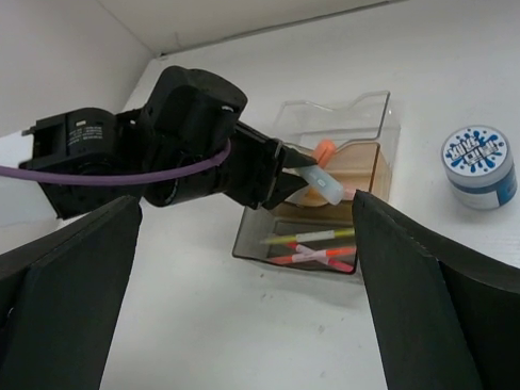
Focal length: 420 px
Operator: How far past the fingertips, in the pointing direction, is the yellow pen at (332,233)?
Robot: The yellow pen at (332,233): 16.6 cm.
Operator: left or right of the gripper, the yellow pen at (332,233)?
Robot: Pretty sure it's right.
